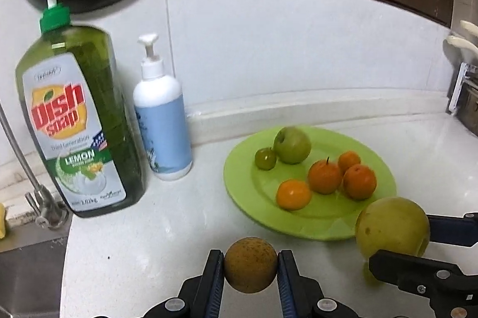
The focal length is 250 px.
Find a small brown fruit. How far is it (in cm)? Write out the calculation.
Position in the image: (250, 270)
Edges: (223, 265), (277, 265)
Apparent size = 277 - 223 = 54 px
True size ≈ 2.5 cm
Depth = focal length * true size / apparent size = 250 * 2.5 / 54 = 11.6 cm
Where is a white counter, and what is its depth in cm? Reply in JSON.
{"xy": [154, 242], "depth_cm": 25.5}
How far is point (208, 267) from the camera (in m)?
0.10
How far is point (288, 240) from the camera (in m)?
0.26
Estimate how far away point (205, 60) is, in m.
0.33
